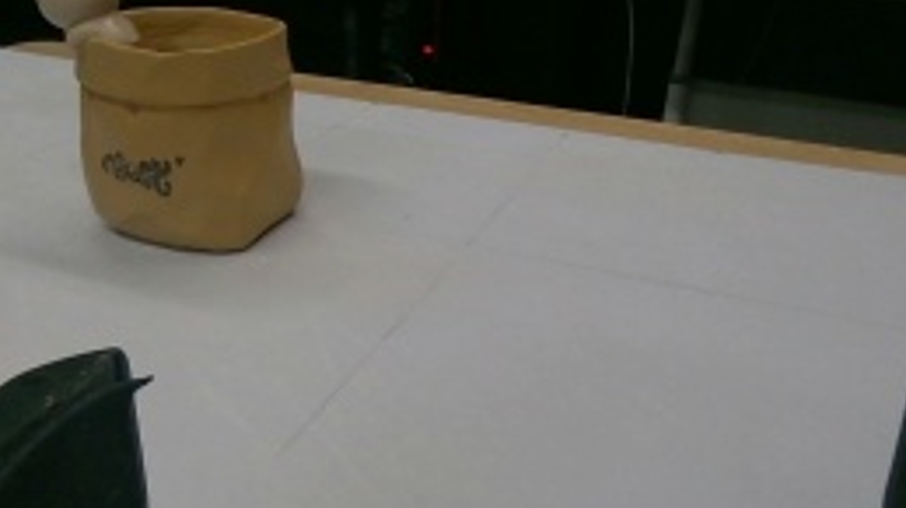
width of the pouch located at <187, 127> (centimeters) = 7.9
